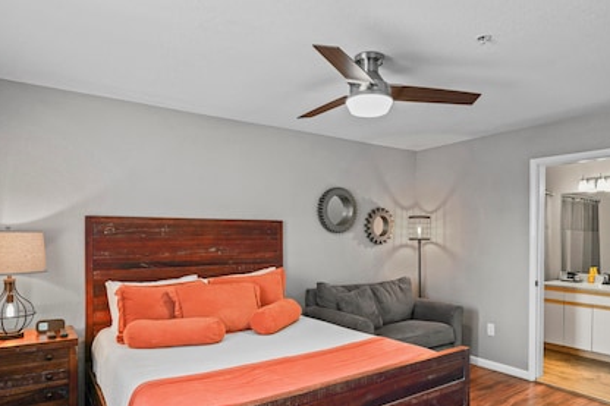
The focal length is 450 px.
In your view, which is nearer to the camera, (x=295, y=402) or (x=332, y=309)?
(x=295, y=402)

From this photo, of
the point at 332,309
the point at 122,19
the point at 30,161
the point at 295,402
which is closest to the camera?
the point at 295,402

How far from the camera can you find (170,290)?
323 cm

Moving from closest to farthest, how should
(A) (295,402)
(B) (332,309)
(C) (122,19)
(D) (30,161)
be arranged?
(A) (295,402), (C) (122,19), (D) (30,161), (B) (332,309)

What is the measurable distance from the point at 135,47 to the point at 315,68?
1.05 metres

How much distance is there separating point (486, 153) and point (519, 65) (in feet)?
6.66

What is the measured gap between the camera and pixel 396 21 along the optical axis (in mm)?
2252

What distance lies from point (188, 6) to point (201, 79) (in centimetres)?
100

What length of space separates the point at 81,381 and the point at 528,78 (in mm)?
3834

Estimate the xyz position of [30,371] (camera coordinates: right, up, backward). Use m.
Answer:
(-1.65, -1.03, -2.81)

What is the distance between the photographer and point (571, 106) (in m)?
3.56

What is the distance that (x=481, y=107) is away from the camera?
369 centimetres

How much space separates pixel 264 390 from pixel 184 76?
2130mm

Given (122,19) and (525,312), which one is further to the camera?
(525,312)

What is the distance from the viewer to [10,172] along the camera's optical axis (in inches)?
129

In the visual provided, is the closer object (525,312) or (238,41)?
(238,41)

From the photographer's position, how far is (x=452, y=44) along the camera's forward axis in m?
2.50

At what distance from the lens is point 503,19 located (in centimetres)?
220

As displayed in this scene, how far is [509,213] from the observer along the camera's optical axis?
14.5 feet

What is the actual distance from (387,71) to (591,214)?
4037 millimetres

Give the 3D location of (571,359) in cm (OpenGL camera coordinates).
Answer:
(293, -173, -470)

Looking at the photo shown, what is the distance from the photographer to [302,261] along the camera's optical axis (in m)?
4.57

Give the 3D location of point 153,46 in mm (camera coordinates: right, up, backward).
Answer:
(-848, 881, -2685)
